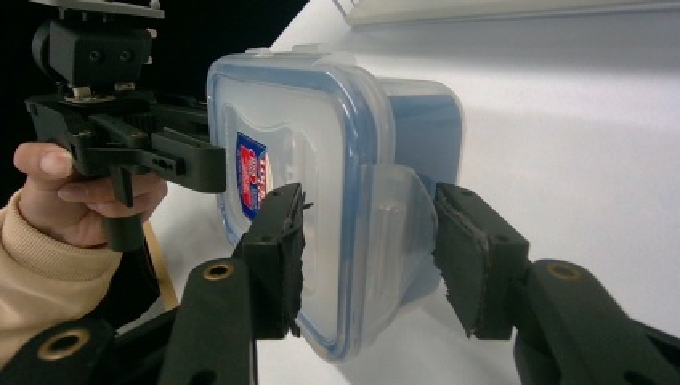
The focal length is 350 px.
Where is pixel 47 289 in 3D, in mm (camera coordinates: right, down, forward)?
(-236, 79, 280)

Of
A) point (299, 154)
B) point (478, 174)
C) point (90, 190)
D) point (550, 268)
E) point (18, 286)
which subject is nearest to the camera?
point (550, 268)

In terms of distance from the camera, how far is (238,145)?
0.17m

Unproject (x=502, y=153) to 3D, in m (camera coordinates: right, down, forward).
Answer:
(0.088, -0.021, 0.188)

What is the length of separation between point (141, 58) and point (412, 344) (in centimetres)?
23.7

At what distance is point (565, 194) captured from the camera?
158 mm

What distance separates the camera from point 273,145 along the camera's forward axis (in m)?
0.13

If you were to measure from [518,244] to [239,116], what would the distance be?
0.441 feet

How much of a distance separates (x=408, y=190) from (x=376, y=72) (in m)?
0.23

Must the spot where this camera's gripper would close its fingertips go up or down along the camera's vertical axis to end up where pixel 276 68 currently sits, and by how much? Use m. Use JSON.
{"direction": "up", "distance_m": 0.046}

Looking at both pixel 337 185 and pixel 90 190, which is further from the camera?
pixel 90 190

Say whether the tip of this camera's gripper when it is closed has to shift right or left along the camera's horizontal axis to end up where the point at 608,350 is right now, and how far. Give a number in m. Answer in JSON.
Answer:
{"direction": "right", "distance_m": 0.028}

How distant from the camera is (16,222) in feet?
0.85

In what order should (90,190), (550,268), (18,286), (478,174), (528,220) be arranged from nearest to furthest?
(550,268)
(528,220)
(478,174)
(90,190)
(18,286)

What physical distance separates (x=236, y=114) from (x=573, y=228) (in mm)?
160

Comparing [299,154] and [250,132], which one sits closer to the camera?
[299,154]

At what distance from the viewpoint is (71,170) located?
0.19m

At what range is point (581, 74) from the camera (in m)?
0.18

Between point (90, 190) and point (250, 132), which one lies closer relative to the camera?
point (250, 132)

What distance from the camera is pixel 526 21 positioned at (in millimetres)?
227

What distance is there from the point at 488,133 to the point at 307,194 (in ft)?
0.46

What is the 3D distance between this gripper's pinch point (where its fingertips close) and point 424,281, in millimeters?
31

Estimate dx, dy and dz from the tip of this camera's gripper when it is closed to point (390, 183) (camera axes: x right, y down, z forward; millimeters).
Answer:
(4, -9, -26)

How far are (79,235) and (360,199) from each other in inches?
10.88

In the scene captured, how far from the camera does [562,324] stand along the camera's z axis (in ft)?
0.18

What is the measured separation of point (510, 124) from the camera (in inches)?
7.67

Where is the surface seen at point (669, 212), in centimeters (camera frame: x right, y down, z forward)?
(12.6, 0.8, 13.2)
